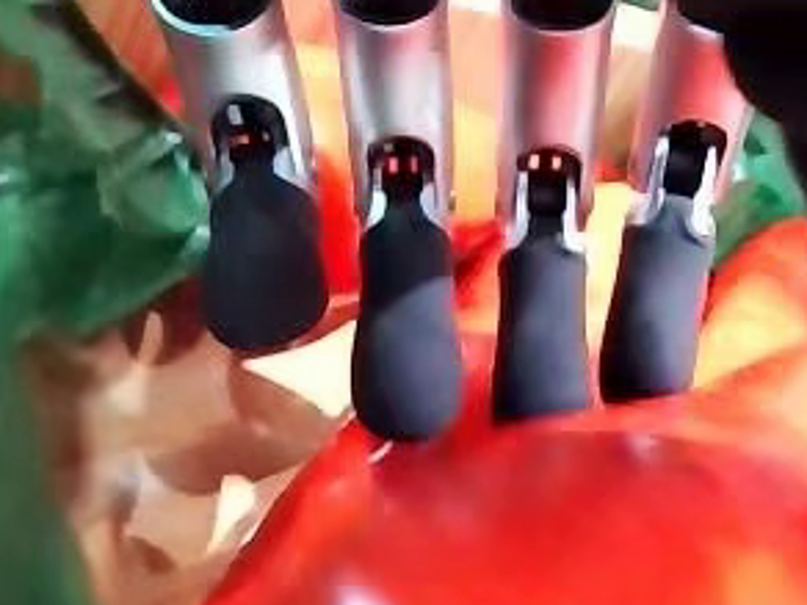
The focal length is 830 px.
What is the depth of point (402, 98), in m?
0.109
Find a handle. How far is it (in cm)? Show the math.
Location: (653, 310)
Edges: (616, 293), (703, 308)
Size in the image = √((703 − 616)² + (308 − 293)²) = 88 px
Physical size ≈ 1.4 cm
Depth = focal length × physical size / size in the image = 830 × 1.4 / 88 = 13.2 cm
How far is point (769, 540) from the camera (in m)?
0.091
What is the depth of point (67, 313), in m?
0.160
